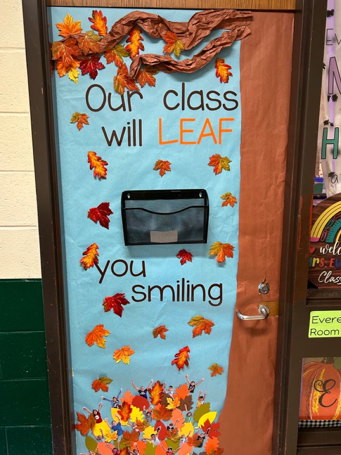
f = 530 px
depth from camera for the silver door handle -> approx. 212cm
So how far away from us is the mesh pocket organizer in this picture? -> approx. 201cm
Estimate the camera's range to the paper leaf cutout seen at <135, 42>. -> approx. 193cm
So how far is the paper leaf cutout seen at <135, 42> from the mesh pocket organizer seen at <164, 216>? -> approx. 65cm
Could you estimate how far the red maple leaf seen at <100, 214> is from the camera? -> approx. 204cm
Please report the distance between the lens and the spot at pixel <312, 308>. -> approx. 205cm
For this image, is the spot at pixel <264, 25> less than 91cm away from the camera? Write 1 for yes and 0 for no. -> 0
